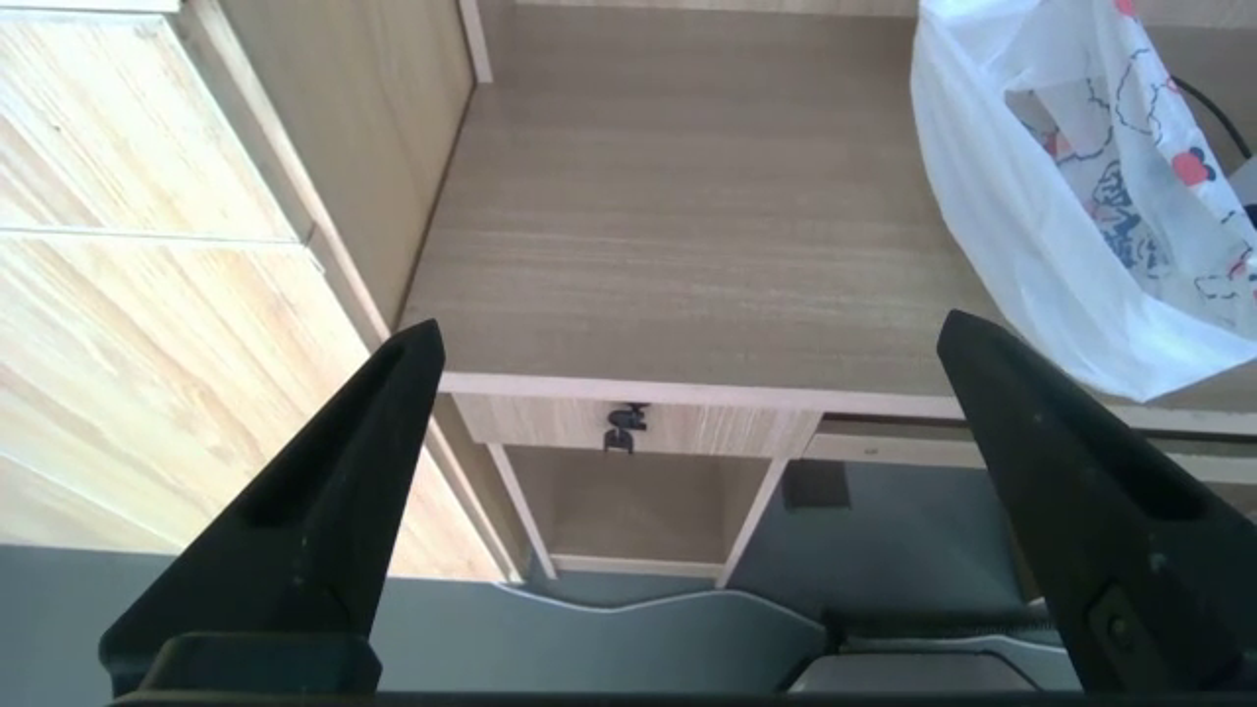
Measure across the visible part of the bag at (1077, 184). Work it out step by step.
Physical span ≈ 18.4 cm
Edge pixels: (963, 248), (1195, 120)
Span in pixels = √((1195 - 963)² + (248 - 120)²) = 265 px
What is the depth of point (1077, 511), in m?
0.089
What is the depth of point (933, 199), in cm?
53.4
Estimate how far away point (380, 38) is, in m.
0.413
